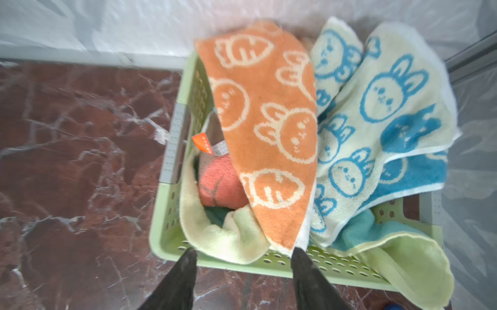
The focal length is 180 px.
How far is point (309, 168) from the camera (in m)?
0.162
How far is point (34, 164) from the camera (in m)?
0.247
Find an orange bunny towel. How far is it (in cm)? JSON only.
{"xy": [268, 121], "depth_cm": 17.1}
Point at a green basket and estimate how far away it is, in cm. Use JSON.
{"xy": [166, 214], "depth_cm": 17.3}
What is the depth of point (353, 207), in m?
0.224
